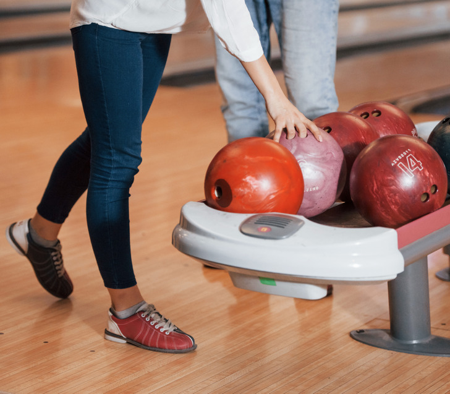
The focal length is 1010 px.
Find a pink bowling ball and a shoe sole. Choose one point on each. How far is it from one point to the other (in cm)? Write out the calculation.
Pink bowling ball: pixel (318, 171), depth ≈ 244.0 cm
Shoe sole: pixel (143, 346), depth ≈ 266.0 cm
Difference across the image ≈ 63.6 cm
Depth difference = 266.0 - 244.0 = 22.0 cm
Straight-line distance = sqrt(difference across the image^2 + depth difference^2) = sqrt(63.6^2 + 22.0^2) = 67.3 cm
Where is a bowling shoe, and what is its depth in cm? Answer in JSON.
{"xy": [149, 331], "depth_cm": 265.4}
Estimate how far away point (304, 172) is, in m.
2.440
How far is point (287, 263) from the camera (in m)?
2.146
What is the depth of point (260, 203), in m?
2.302
